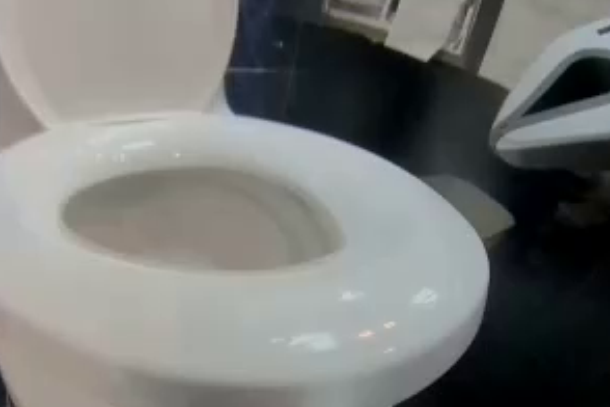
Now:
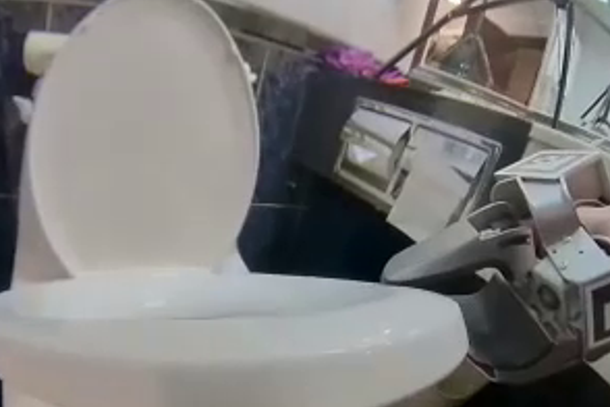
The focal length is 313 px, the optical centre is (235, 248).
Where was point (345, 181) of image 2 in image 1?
[335, 20]
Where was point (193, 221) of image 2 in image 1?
[173, 58]
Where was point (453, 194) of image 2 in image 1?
[451, 0]
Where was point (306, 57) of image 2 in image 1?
out of view
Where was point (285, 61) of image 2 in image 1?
out of view
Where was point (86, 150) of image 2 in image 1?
out of view
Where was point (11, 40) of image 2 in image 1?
out of view
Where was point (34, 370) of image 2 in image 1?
moved
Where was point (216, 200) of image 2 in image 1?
[196, 34]
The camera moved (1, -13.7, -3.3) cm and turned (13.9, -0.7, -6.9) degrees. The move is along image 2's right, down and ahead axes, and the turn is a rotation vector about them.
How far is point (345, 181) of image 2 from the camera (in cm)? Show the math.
Match in image 1: (335, 20)
Lens distortion: too large to triangulate
Estimated depth ≈ 62.8 cm
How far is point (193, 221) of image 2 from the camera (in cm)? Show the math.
Match in image 1: (173, 58)
Lens distortion: too large to triangulate
Estimated depth ≈ 51.0 cm
